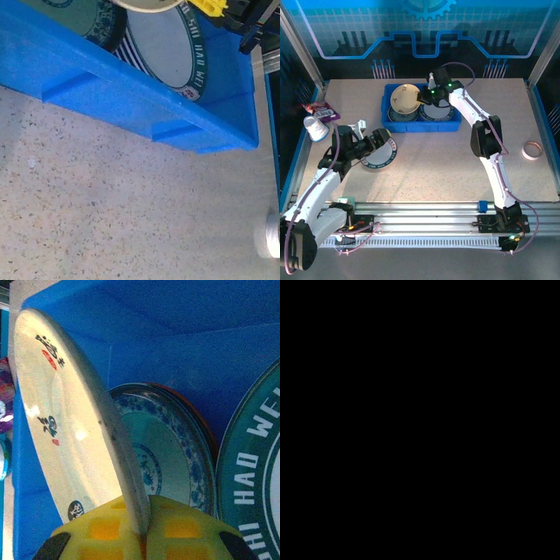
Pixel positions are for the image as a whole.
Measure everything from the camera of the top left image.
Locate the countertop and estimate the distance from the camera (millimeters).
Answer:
(125, 218), 339 millimeters

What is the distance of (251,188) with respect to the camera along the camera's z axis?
2.090ft

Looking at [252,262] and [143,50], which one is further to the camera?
[252,262]

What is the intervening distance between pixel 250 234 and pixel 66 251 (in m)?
0.42

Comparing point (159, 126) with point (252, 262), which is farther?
point (252, 262)

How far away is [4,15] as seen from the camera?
0.16m

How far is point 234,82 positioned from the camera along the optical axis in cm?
43.7

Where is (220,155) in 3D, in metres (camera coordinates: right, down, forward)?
(0.132, 0.026, 0.553)

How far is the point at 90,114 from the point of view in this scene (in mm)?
324

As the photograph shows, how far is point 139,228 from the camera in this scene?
353 mm

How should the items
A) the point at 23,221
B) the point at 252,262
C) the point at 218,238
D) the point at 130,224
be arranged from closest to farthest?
1. the point at 23,221
2. the point at 130,224
3. the point at 218,238
4. the point at 252,262

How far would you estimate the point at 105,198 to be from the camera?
323 millimetres

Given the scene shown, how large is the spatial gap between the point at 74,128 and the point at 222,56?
0.802 ft

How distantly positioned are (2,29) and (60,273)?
188 millimetres

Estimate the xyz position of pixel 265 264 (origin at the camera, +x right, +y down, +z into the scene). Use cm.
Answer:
(24.0, 23.8, 62.3)

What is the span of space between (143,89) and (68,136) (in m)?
0.10

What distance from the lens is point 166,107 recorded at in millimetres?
272

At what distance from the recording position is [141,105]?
28.7 centimetres
